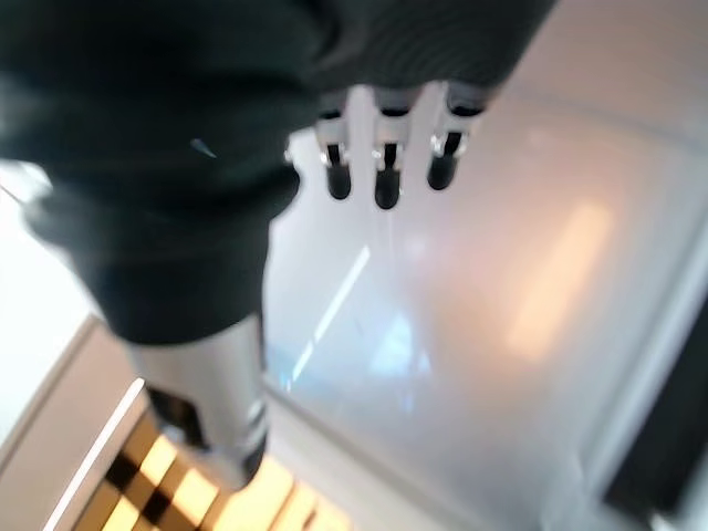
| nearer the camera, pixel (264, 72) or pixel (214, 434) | pixel (264, 72) |
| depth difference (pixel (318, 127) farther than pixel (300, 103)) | 0.080 m |
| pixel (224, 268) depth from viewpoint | 0.068 m |
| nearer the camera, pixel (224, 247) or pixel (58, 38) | pixel (58, 38) |
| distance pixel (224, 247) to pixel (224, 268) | 0.005 m |
